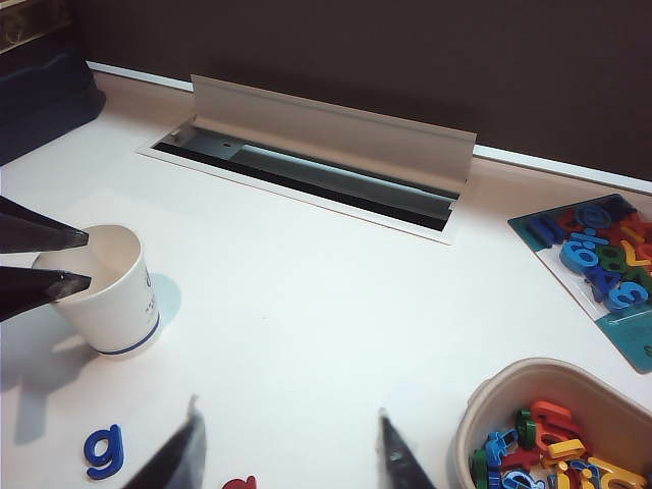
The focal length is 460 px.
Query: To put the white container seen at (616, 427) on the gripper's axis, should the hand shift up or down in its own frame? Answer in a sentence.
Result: In the tool frame, the vertical direction toward the white container seen at (616, 427) is down.
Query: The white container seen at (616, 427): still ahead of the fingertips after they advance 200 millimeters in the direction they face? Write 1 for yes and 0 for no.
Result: 0
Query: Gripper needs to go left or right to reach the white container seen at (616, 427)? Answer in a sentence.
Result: The lateral correction needed for the white container seen at (616, 427) is to the right.
